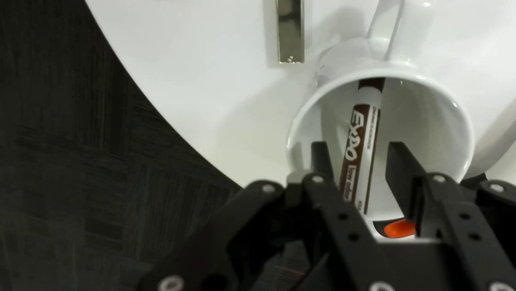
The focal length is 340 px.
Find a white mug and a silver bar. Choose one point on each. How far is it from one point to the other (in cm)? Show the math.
White mug: at (424, 115), depth ≈ 21.5 cm
Silver bar: at (287, 40), depth ≈ 21.6 cm
Difference in the image plane ≈ 10.0 cm
Depth difference = 21.6 - 21.5 = 0.1 cm
Distance = √(difference in the image plane² + depth difference²) = √(10.0² + 0.1²) = 10.0 cm
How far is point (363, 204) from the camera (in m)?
0.166
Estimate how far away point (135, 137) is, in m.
1.195
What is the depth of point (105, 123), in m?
1.176
